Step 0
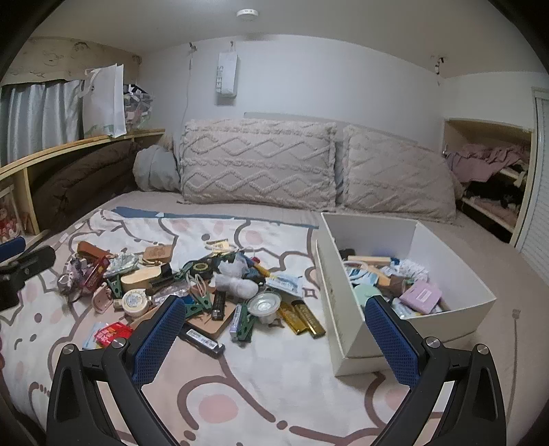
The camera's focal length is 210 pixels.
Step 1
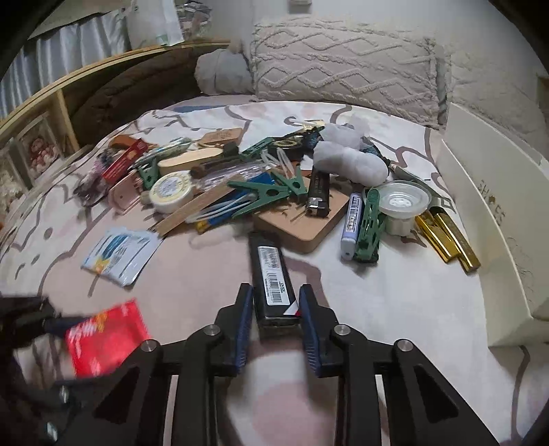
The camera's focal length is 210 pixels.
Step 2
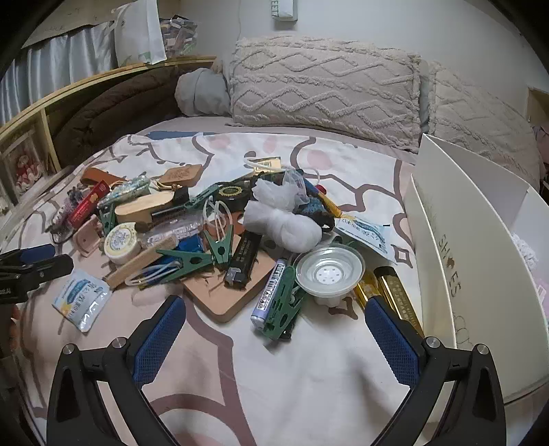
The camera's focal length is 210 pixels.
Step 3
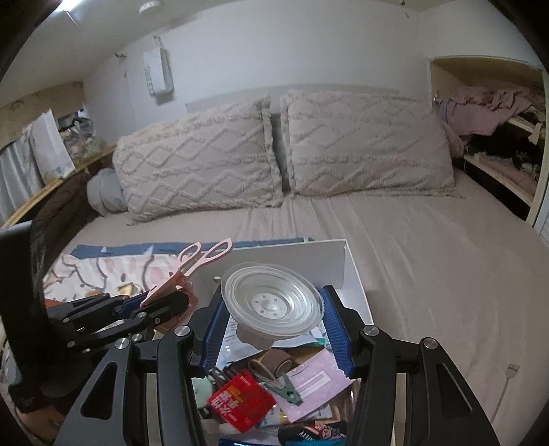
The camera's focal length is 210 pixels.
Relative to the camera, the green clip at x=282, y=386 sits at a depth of 21.0 cm.
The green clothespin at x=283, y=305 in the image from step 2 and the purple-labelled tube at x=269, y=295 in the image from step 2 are 1.9 cm apart.
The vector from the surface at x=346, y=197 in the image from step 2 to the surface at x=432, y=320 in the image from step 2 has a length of 19.9 cm.
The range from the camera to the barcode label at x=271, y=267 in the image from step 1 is 13.8 cm.
